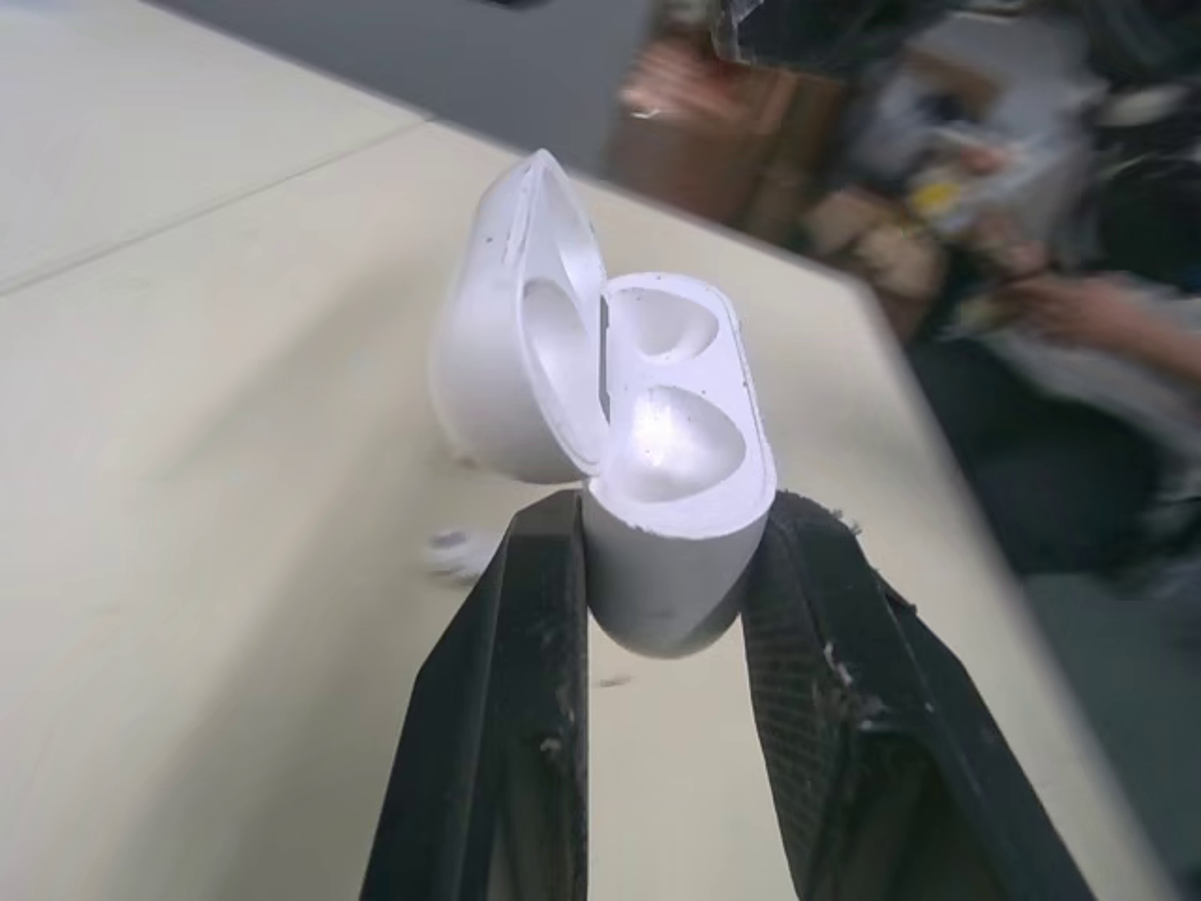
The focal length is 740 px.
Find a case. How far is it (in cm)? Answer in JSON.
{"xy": [689, 487], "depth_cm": 7.9}
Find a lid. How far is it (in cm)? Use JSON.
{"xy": [515, 366], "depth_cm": 6.7}
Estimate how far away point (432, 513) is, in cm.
22.2
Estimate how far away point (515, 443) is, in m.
0.073
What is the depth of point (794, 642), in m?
0.069
